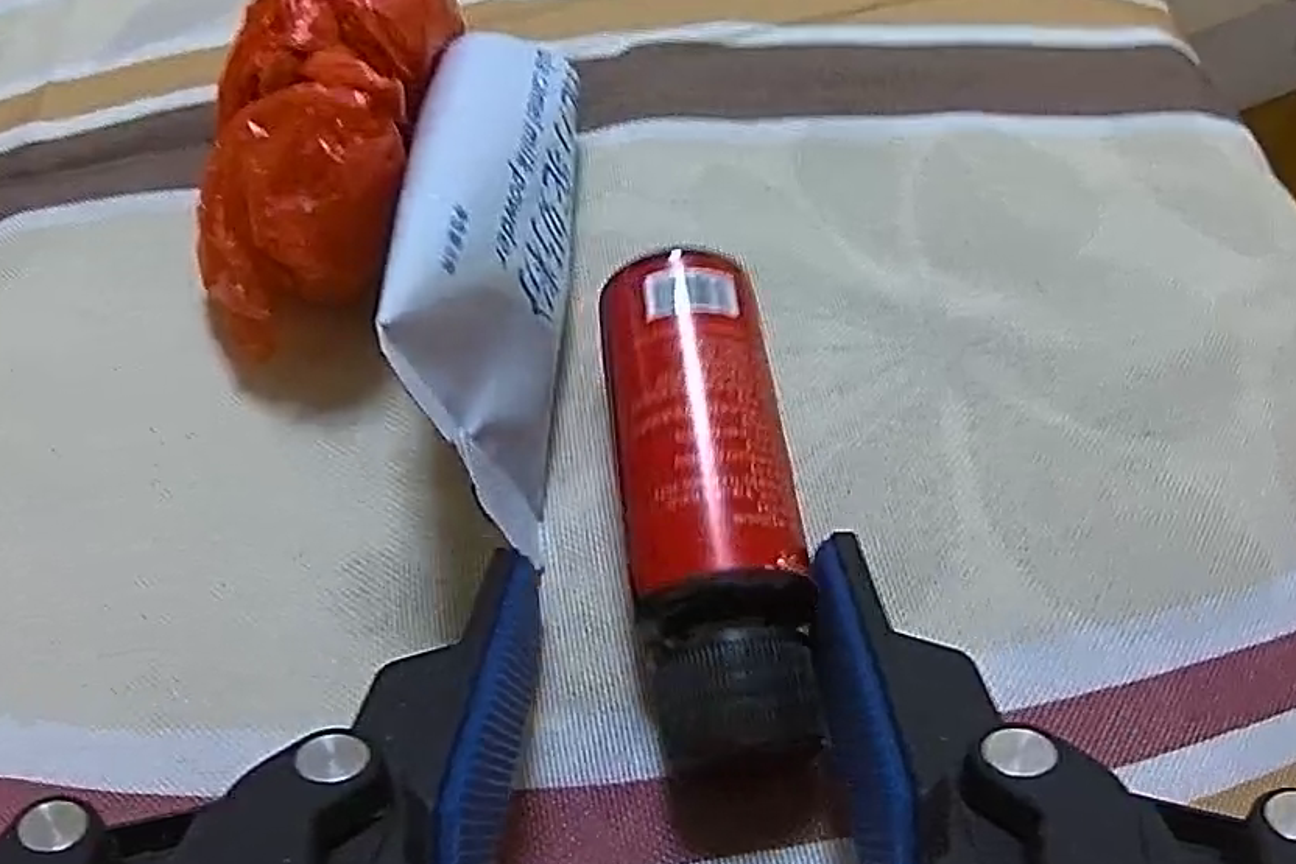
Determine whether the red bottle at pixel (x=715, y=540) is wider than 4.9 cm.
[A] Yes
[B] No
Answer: B
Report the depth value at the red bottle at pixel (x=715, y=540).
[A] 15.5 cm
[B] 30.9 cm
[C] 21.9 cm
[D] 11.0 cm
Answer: D
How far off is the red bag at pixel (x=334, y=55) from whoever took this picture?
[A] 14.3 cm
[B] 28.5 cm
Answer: A
